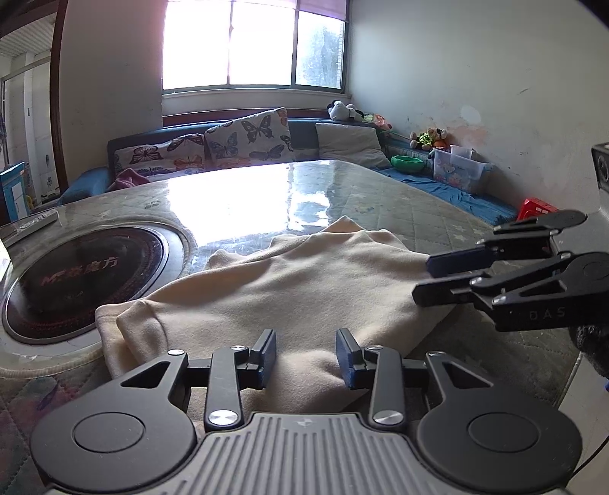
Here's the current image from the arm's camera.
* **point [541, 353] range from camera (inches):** 6.6
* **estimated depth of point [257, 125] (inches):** 66.1
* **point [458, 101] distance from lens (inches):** 65.7
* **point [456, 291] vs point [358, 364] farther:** point [456, 291]
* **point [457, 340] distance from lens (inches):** 7.5
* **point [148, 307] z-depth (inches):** 6.6
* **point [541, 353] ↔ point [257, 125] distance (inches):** 74.5
